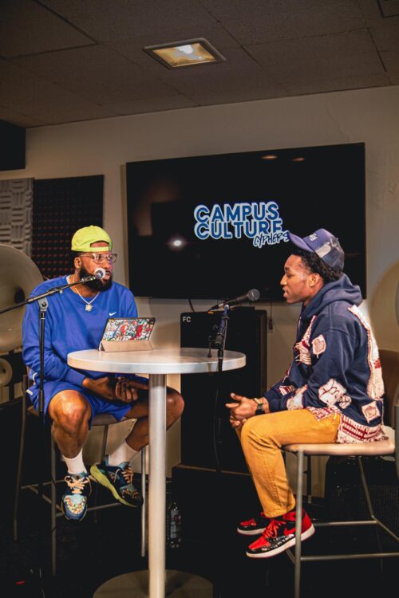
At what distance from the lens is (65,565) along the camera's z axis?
303 centimetres

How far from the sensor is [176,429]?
457 cm

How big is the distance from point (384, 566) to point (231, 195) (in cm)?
247

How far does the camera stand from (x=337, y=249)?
2.86 metres

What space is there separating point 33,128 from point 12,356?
195 cm

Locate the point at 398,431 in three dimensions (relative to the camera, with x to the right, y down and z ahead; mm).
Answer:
(738, 492, 2318)

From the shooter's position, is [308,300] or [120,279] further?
[120,279]

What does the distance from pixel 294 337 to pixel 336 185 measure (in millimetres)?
1035

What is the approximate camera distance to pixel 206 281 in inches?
172

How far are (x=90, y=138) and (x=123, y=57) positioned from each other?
1.43 m

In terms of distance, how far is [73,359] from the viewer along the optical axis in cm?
250

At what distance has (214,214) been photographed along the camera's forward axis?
4344mm

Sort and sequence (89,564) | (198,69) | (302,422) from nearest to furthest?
(302,422)
(89,564)
(198,69)

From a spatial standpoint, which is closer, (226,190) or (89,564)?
(89,564)

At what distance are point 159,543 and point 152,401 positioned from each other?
0.58 metres

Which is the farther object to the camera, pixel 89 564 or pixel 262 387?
pixel 262 387

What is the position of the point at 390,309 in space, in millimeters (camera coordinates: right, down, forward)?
(1214, 68, 3975)

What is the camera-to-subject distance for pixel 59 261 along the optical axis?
496 cm

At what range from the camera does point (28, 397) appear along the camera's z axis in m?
3.74

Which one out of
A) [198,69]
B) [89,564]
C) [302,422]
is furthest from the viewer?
[198,69]

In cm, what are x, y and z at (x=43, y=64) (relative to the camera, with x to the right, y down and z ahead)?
(-90, -136, 362)

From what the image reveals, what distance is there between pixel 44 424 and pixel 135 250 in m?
2.10

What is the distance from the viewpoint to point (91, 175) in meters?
4.86
